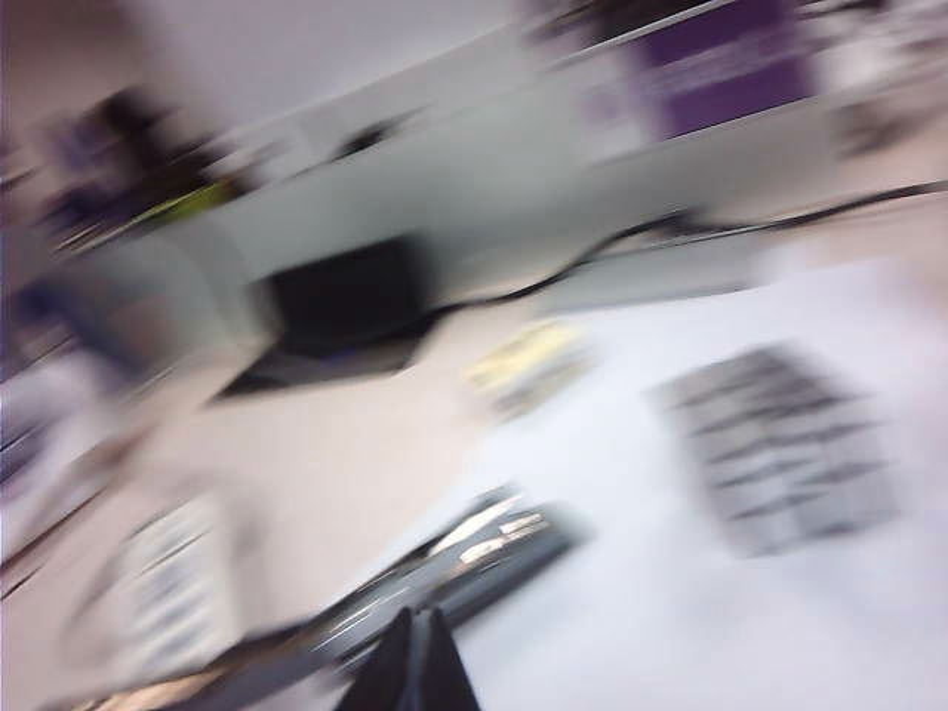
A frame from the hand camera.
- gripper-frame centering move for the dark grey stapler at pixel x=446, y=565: left by 1.1cm / down by 16.1cm
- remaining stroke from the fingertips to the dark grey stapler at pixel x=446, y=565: 14.9cm
